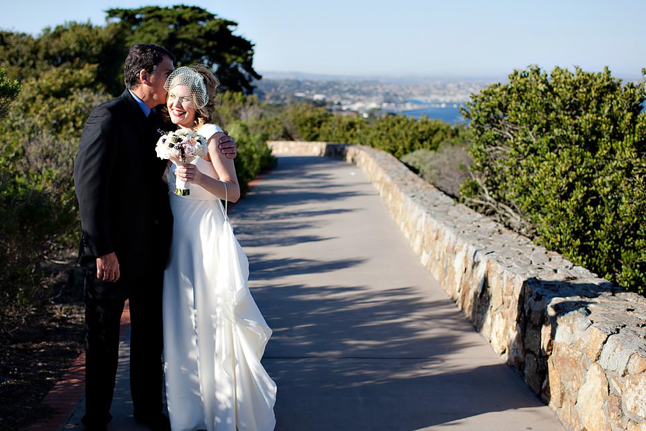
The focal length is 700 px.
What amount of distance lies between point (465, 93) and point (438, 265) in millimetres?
3530

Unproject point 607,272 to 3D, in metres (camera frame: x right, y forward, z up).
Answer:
(2.50, 6.26, -0.50)

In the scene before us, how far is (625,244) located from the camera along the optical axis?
6113 mm

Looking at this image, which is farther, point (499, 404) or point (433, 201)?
point (433, 201)

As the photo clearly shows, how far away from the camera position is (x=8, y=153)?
7.87 m

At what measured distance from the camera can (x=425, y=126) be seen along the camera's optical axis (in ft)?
90.8

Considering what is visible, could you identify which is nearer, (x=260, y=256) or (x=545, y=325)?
(x=545, y=325)

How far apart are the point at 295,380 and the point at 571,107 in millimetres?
4715

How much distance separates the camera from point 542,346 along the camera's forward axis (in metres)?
4.49

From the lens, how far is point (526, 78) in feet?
29.0

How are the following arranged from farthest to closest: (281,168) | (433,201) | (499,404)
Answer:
(281,168) → (433,201) → (499,404)

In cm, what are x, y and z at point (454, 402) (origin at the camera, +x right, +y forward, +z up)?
(83, 443, -118)

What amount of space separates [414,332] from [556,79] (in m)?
3.92

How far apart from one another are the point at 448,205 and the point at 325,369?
499 centimetres

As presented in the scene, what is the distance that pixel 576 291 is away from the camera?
185 inches

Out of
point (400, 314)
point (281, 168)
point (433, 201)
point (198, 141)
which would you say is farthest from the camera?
point (281, 168)

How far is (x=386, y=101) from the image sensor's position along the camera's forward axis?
8024 centimetres

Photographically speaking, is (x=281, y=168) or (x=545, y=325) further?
(x=281, y=168)

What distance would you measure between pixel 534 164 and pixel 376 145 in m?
22.7

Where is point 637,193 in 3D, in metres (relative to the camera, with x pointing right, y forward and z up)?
(2.55, 5.79, 0.18)

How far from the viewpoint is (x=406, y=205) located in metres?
10.5

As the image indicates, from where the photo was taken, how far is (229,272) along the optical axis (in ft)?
12.0

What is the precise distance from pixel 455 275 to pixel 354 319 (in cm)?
122
